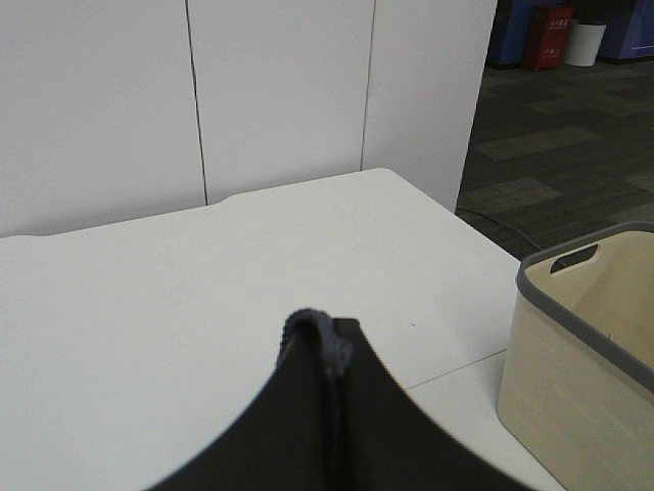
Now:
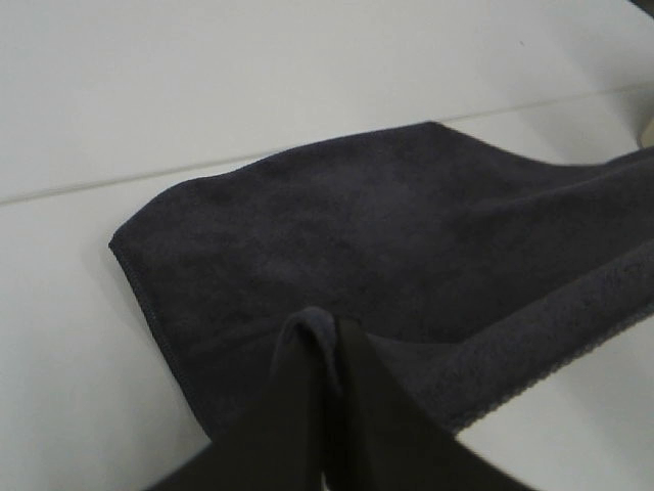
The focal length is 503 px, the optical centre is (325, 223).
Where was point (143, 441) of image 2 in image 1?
out of view
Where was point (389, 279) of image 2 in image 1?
out of view
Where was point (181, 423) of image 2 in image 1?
out of view
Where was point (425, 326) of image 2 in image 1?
out of view
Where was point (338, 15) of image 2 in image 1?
[273, 328]
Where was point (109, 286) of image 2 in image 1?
out of view
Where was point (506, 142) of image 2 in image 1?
hidden
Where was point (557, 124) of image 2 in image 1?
[428, 401]
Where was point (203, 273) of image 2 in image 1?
out of view
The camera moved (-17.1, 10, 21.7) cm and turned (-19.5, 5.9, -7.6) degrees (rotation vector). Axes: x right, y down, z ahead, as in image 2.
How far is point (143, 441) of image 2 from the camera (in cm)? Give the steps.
Same point in image 1: out of view, so can't triangulate
Estimated depth ≈ 23.7 cm
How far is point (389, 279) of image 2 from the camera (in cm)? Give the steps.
Same point in image 1: out of view, so can't triangulate
Estimated depth ≈ 31.8 cm
